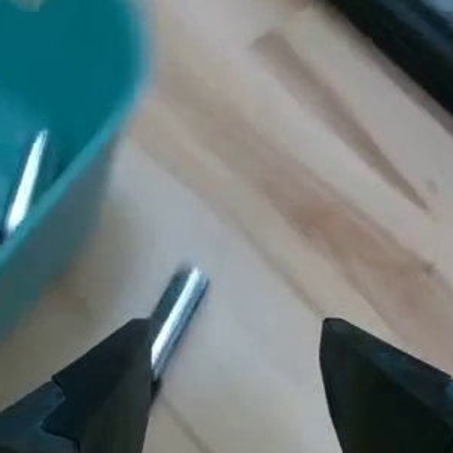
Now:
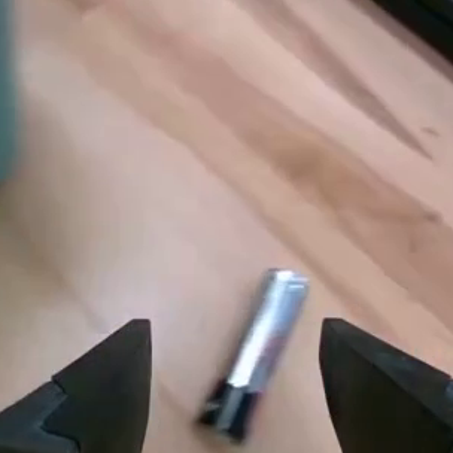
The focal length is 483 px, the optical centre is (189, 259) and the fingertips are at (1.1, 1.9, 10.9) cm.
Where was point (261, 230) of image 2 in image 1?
[277, 281]
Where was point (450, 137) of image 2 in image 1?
[447, 190]
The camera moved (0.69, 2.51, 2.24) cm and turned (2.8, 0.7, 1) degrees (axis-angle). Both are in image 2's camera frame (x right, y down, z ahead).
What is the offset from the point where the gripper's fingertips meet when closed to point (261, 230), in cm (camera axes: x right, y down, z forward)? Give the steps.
Match in image 1: (277, 281)
Lens distortion: small
Without the rotation = (277, 281) rotated by (-2.8, -0.7, -1) degrees = (272, 303)
Shift in y = 303 - 230 = 73 px
Pixels from centre = 303 - 259 = 44 px
Depth = (focal length * move down - pixels from centre * move ahead) / shift = (483 * 2.51 - 44 * 2.24) / 73 = (1212.33 - 98.56) / 73 = 1113.77 / 73 = 15.3 cm
Right of the camera = (x - centre x) * depth / focal length = (261 - 189) * 15.3 / 483 = 2.3 cm
Down from the camera = (y - centre y) * depth / focal length = (230 - 259) * 15.3 / 483 = -0.9 cm
From the fingertips = (right, down, depth) - fingertips = (2.3, -0.9, 15.3) - (1.1, 1.9, 10.9) = (1.2, -2.8, 4.4) cm
Between the fingers? no
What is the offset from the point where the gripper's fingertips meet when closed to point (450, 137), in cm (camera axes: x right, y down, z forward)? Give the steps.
Match in image 1: (447, 190)
Lens distortion: small
Without the rotation = (447, 190) rotated by (-2.8, -0.7, -1) degrees = (437, 210)
Shift in y = 210 - 137 = 73 px
Pixels from centre = 210 - 259 = -49 px
Depth = (focal length * move down - pixels from centre * move ahead) / shift = (483 * 2.51 - (-49) * 2.24) / 73 = (1212.33 - (-109.76)) / 73 = 1322.09 / 73 = 18.1 cm
Right of the camera = (x - centre x) * depth / focal length = (450 - 189) * 18.1 / 483 = 9.8 cm
Down from the camera = (y - centre y) * depth / focal length = (137 - 259) * 18.1 / 483 = -4.6 cm
From the fingertips = (right, down, depth) - fingertips = (9.8, -4.6, 18.1) - (1.1, 1.9, 10.9) = (8.7, -6.5, 7.2) cm
Between the fingers? no
